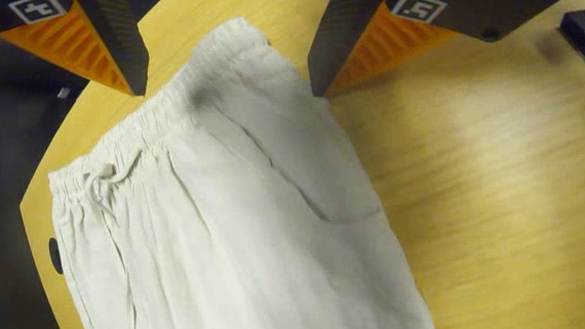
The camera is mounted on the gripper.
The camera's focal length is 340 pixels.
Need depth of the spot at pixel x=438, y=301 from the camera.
13.4cm
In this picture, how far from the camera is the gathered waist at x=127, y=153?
22.5cm
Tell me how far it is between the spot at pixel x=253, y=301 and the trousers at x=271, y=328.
2.1cm
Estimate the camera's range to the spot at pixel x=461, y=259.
13.0cm
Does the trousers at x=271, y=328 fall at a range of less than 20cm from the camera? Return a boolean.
true
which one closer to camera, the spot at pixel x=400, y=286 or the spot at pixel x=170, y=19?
the spot at pixel x=400, y=286
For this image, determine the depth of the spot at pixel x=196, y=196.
19.3cm
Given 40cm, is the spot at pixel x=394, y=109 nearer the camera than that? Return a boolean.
true
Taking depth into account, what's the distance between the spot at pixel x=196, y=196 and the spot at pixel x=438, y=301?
15.1cm
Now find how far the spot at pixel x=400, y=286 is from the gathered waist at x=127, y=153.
20.8cm
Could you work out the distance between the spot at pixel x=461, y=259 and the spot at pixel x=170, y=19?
25.1cm
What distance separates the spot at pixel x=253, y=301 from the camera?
17.2cm
